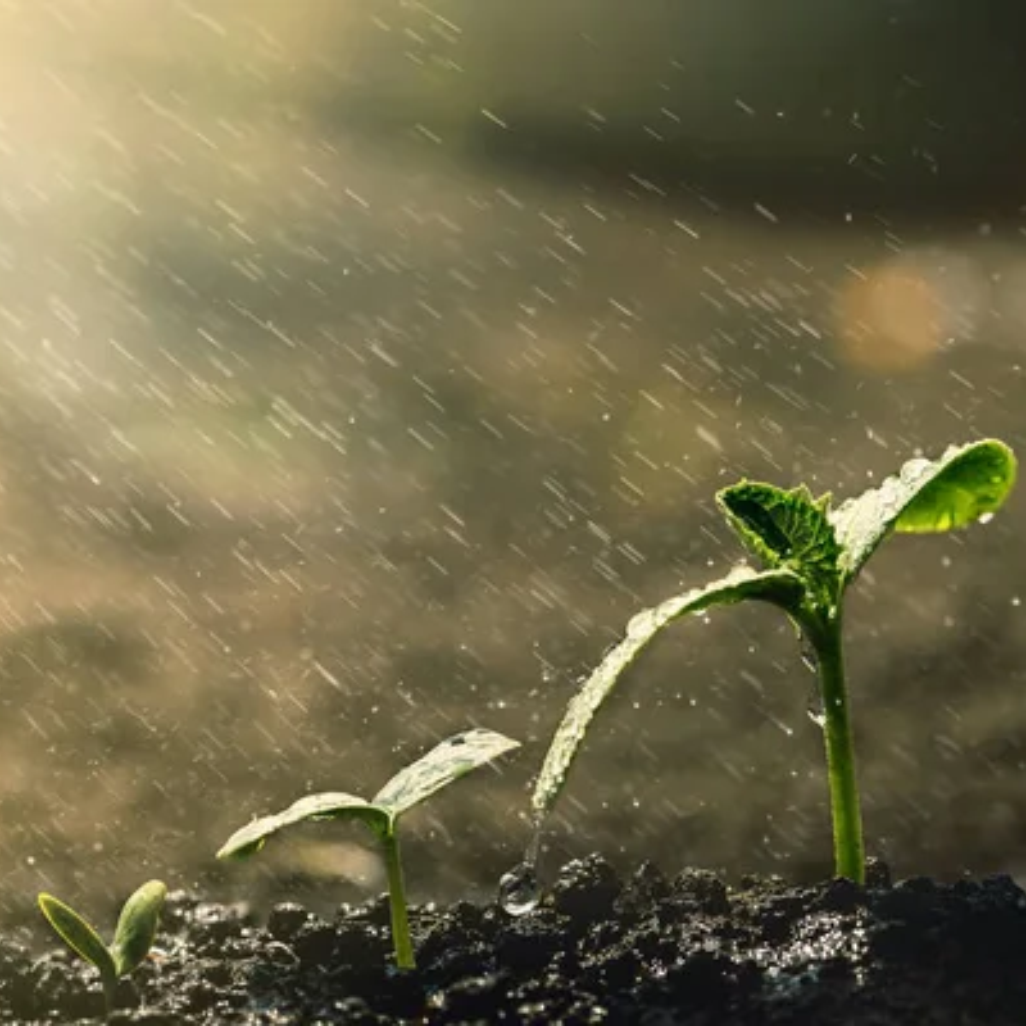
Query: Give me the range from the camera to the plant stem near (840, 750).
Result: ~0.312m
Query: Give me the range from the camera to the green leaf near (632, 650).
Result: ~0.285m
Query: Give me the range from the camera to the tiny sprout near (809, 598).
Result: ~0.308m
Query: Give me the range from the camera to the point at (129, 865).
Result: ~0.405m
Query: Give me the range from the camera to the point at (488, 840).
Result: ~0.400m
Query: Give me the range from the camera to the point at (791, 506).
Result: ~0.308m
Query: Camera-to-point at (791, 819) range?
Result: ~0.393m
